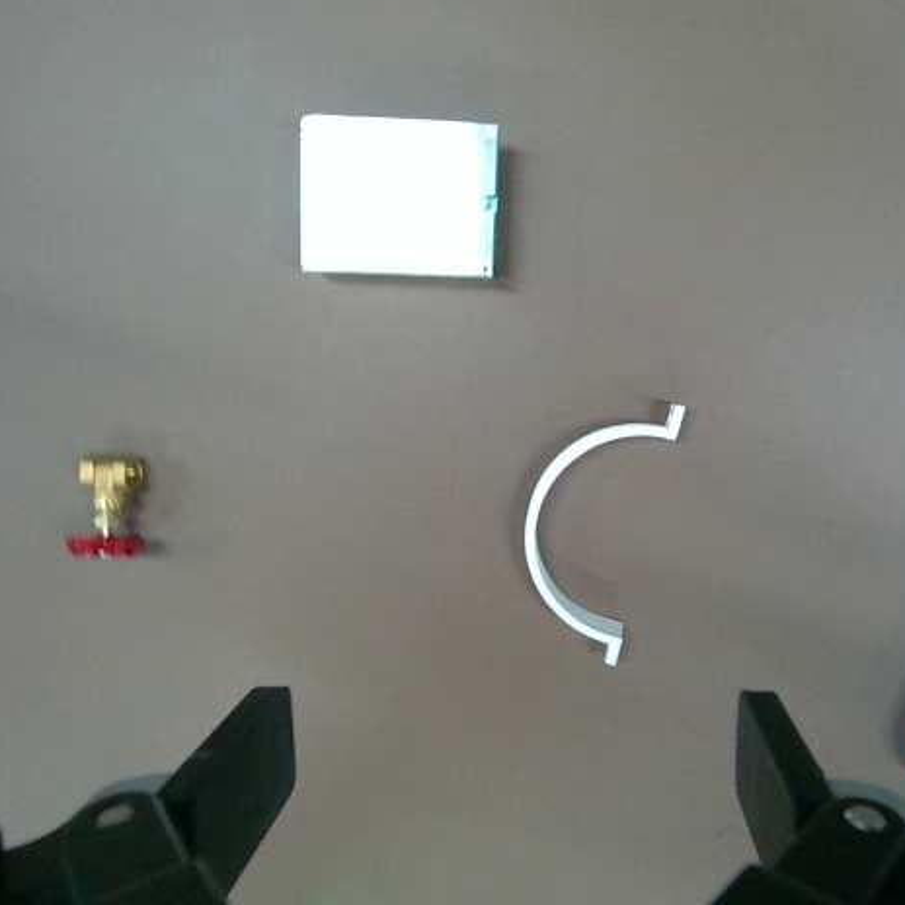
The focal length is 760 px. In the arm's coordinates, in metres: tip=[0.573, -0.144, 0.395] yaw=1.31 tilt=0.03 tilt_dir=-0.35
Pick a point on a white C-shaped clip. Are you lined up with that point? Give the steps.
White C-shaped clip: at (597, 627)
Going straight down, the gripper lands at: (549, 467)
Error right in the image ≈ 0.034 m
Error up in the image ≈ -0.123 m
Image right, in the arm's axes = (cos(yaw), sin(yaw)) = (cos(1.31), sin(1.31)) = (0.258, 0.966)
Image up, in the arm's axes = (-sin(yaw), cos(yaw)) = (-0.966, 0.258)
Move = error right * image right + error up * image up = 0.034 * (0.258, 0.966) + (-0.123) * (-0.966, 0.258) = (0.128, 0.001) m
New position = tip + move = (0.573, -0.144) + (0.128, 0.001) = (0.701, -0.143) m
Distance to move = sqrt(0.128^2 + 0.001^2) = 0.128 m
Lined up (within 0.02 m)? 0.128 >= 0.02, so no
